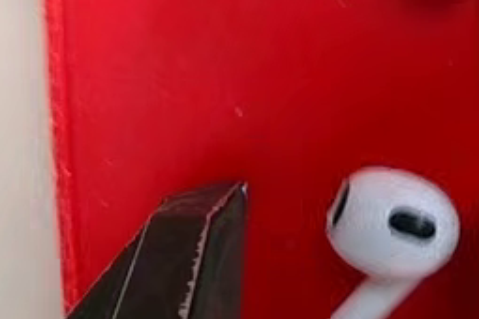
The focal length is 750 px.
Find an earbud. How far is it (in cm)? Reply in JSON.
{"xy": [378, 243], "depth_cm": 10.1}
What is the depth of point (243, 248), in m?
0.10
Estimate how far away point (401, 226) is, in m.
0.10
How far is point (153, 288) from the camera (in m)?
0.07
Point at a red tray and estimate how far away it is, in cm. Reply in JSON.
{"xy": [183, 0], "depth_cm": 9.8}
